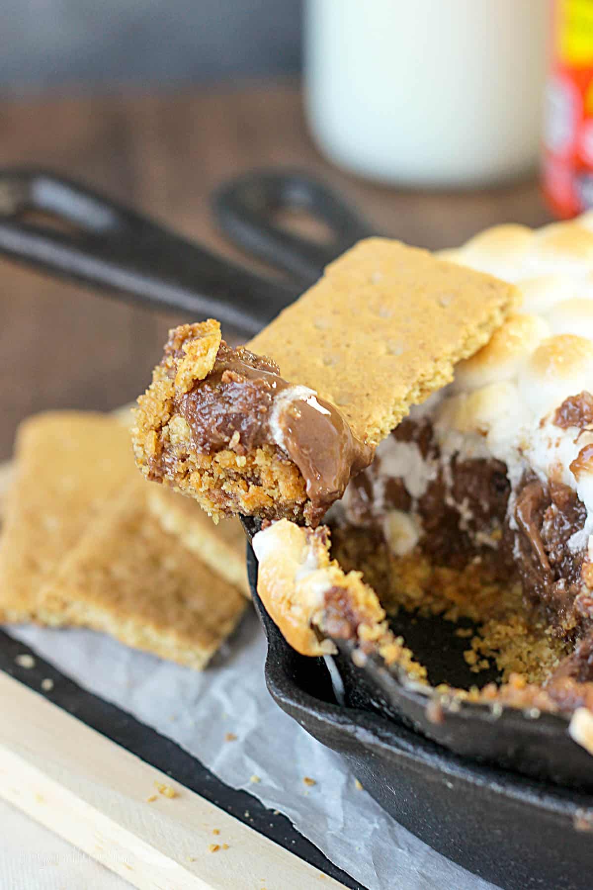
Euclidean distance the dessert serving on cracker @ <312, 382> to the graham cracker @ <383, 331> (meters):
0.028
object length the dessert serving on cracker @ <312, 382> (meters):
0.091
the dessert serving on cracker @ <312, 382> z distance from camera (meters):
0.396
